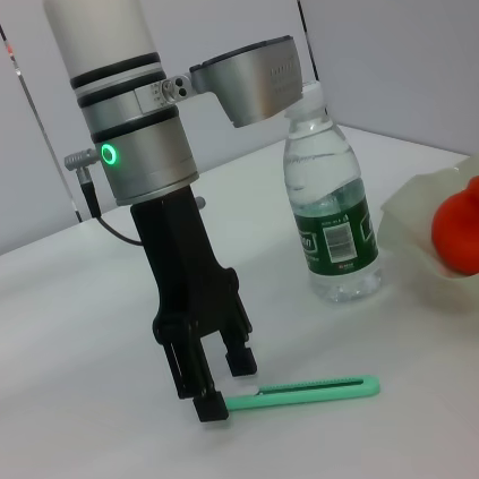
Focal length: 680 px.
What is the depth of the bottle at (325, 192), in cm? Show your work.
Actual span ≈ 5.7 cm
Endpoints: (290, 201), (362, 183)
Apparent span = √((362 - 290)² + (201 - 183)²) = 74 px
Distance = focal length · actual span / apparent span = 680 · 5.7 / 74 = 52.4 cm
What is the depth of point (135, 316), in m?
0.655
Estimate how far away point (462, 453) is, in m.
0.386
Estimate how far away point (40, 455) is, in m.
0.498
